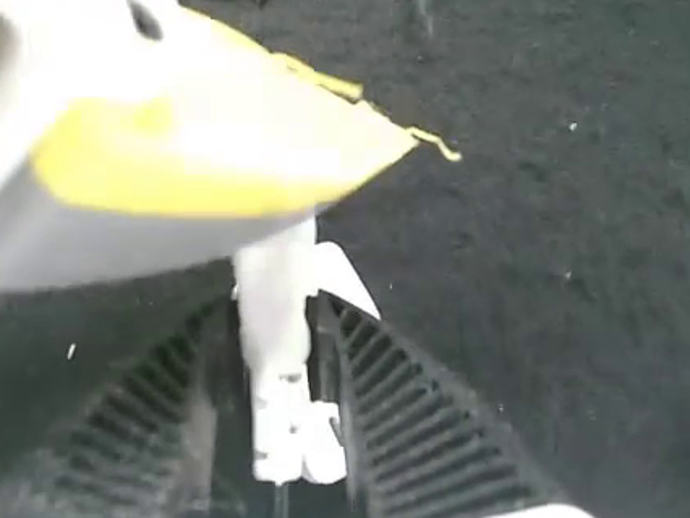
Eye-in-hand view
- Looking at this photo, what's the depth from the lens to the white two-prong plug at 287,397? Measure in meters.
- 0.117 meters.
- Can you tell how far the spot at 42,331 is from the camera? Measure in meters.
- 0.168 meters.
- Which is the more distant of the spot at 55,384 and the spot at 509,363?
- The spot at 509,363.
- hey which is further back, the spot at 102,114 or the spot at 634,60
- The spot at 634,60.
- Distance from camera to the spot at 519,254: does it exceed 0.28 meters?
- No.
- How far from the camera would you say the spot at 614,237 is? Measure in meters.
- 0.213 meters.
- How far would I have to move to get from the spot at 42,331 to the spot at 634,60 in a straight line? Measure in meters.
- 0.188 meters.
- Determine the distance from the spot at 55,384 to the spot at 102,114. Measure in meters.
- 0.134 meters.
